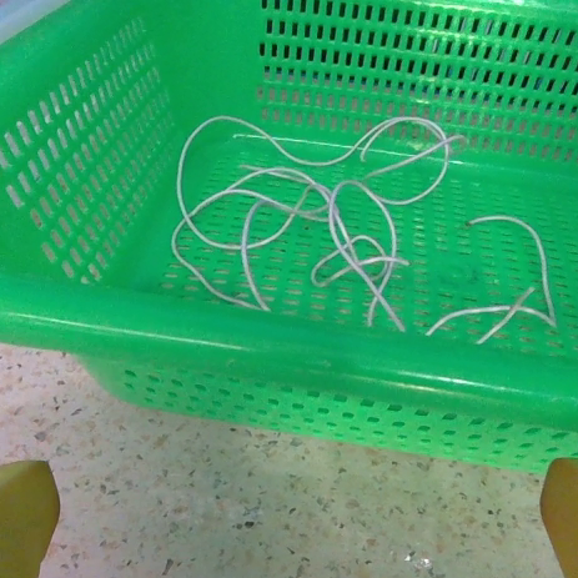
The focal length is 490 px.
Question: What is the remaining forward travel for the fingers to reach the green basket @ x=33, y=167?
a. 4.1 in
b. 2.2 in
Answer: a

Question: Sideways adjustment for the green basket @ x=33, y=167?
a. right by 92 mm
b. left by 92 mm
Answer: b

